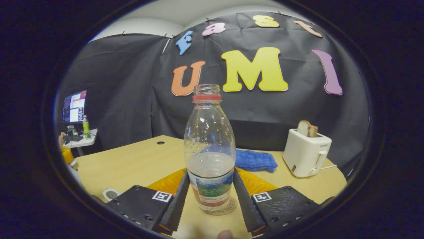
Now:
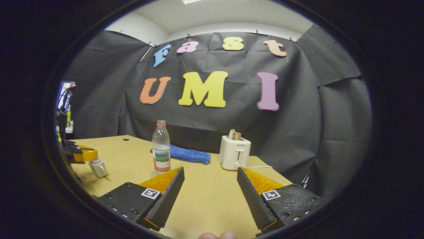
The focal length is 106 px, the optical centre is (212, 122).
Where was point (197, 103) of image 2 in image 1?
[249, 87]
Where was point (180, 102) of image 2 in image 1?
[225, 88]
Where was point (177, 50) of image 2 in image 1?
[203, 33]
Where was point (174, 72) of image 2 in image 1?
[208, 55]
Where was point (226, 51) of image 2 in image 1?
[263, 28]
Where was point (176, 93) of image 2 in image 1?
[216, 78]
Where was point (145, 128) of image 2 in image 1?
[183, 125]
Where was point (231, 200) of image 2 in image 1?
out of view
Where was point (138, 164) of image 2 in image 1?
hidden
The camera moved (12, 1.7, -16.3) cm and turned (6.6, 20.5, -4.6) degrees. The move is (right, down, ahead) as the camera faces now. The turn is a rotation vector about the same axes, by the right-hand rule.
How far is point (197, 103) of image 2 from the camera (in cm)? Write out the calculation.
In image 1: (249, 87)
Lens distortion: too large to triangulate
Estimated depth ≈ 69.6 cm
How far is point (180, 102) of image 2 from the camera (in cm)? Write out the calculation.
In image 1: (225, 88)
Lens distortion: too large to triangulate
Estimated depth ≈ 72.3 cm
